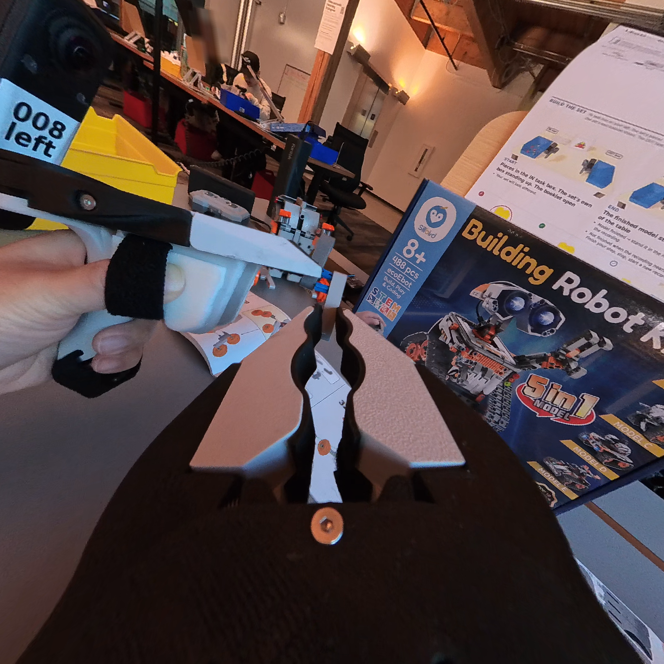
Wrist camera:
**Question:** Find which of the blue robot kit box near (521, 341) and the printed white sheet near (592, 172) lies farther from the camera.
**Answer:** Looks like the printed white sheet.

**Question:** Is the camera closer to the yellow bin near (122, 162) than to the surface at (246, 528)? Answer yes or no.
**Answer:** no

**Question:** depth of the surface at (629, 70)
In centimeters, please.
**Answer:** I'd say 33.1 cm.

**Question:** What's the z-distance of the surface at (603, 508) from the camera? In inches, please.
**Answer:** Approximately 14.0 in.

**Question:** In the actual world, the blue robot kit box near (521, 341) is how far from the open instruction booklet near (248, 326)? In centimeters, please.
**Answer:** It's about 28.6 cm.

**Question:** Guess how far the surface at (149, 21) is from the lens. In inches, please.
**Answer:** 161.7 in, roughly.

